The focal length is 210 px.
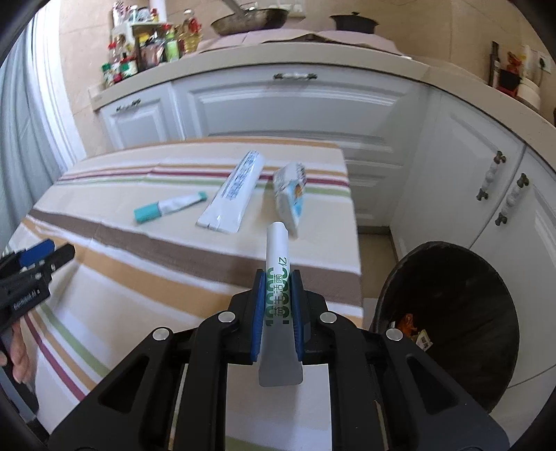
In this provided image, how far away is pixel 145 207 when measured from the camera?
0.673 feet

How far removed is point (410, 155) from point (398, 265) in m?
0.578

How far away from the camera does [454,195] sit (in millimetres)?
412

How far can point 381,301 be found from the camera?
0.681ft

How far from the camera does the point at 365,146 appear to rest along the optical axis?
63.9 cm

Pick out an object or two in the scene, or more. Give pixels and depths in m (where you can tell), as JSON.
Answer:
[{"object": "black trash bin", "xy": [462, 312]}, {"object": "long silver sachet", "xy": [236, 191], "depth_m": 0.214}, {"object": "teal-capped tube", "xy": [166, 207], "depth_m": 0.216}, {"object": "crumpled white packet", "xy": [290, 194], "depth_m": 0.177}]

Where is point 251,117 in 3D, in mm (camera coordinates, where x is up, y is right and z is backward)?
(334, -85, -608)

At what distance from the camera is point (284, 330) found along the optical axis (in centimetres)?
10.4

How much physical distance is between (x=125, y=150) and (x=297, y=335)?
0.544m

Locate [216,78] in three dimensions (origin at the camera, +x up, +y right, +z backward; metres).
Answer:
(0.436, -0.186, -0.513)

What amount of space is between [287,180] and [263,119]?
49.2 cm

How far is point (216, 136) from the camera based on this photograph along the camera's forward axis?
2.192 ft

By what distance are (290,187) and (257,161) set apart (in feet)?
0.257

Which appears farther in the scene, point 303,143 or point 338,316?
point 303,143

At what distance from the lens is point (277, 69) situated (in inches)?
19.19

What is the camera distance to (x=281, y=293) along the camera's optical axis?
10.9 centimetres

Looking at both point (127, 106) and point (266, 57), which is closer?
point (266, 57)

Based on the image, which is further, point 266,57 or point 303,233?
point 266,57
